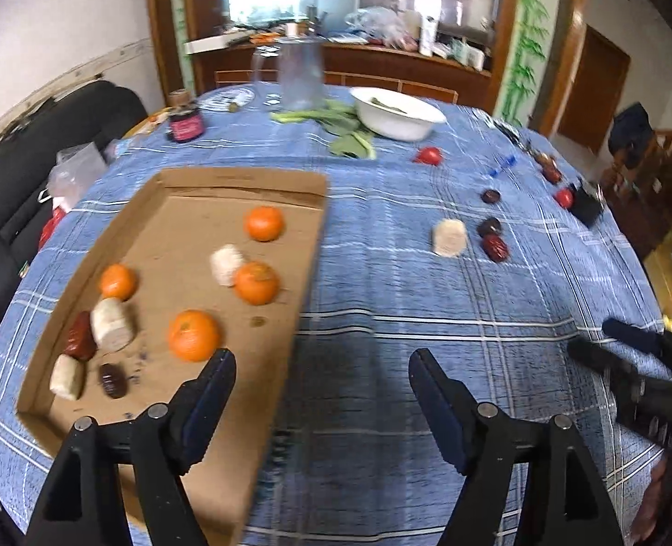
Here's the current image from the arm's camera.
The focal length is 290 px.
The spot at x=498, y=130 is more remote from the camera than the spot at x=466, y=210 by 0.172 m.
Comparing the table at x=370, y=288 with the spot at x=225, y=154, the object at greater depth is the spot at x=225, y=154.
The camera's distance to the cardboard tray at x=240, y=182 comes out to 0.273 m.
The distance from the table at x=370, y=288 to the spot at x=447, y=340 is 0.074 m.
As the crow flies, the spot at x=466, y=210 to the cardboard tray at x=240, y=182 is 0.255 m.
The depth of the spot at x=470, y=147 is 0.410 m.
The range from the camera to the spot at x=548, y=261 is 0.261 m.
